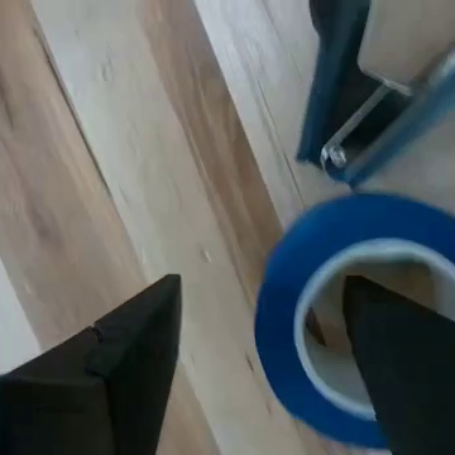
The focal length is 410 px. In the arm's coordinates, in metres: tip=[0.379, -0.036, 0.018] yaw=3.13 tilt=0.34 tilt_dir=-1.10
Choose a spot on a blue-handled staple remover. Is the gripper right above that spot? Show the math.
Blue-handled staple remover: at (427, 90)
Spot straight below the gripper: (265, 303)
Offset right in the picture ≈ 0.037 m
Offset up in the picture ≈ 0.050 m
Picture right, in the arm's axes = (cos(yaw), sin(yaw)) = (cos(3.13), sin(3.13)) = (-1.000, 0.012)
Picture up, in the arm's axes = (-sin(yaw), cos(yaw)) = (-0.012, -1.000)
Move = offset right * picture right + offset up * picture up = 0.037 * (-1.000, 0.012) + 0.050 * (-0.012, -1.000) = (-0.038, -0.050) m
Target = tip + move = (0.379, -0.036) + (-0.038, -0.050) = (0.341, -0.086) m
Length of the move = sqrt((-0.038)^2 + (-0.050)^2) = 0.063 m
Lined up (within 0.02 m)? 0.063 >= 0.02, so no
